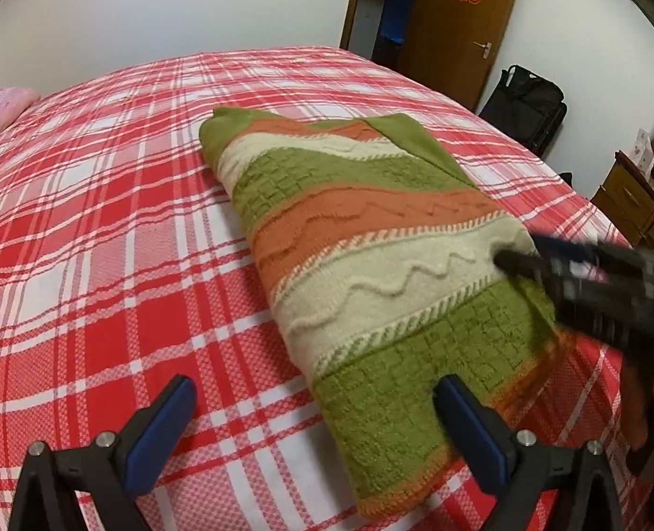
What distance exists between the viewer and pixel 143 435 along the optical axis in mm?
62

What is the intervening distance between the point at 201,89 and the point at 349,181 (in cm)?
43.6

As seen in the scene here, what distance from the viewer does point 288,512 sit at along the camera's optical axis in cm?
8.3

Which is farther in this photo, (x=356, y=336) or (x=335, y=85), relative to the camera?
(x=335, y=85)

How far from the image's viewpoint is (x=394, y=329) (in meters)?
0.105

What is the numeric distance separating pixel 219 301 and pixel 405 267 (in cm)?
9.9

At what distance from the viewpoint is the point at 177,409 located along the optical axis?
85mm

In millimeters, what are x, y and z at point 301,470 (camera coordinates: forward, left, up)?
(97, 10, -85)

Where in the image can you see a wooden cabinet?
[629, 205]

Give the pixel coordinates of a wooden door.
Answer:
(454, 26)

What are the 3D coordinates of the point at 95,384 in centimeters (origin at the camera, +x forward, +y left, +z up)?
(10.2, 11.8, -5.8)

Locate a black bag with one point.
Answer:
(525, 106)

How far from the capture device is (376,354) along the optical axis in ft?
0.323

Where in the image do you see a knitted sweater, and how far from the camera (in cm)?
[370, 256], 11.9 cm

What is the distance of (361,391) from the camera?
9.1cm

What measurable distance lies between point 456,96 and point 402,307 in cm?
253.2

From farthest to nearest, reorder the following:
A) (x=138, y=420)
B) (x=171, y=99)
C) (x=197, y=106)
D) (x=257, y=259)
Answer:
(x=171, y=99), (x=197, y=106), (x=257, y=259), (x=138, y=420)

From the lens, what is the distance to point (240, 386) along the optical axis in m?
0.120

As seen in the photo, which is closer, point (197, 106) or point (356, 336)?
point (356, 336)

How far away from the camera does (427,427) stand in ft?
0.289

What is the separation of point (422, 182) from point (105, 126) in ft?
1.412

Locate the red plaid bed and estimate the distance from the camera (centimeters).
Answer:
(87, 256), 15.2 centimeters
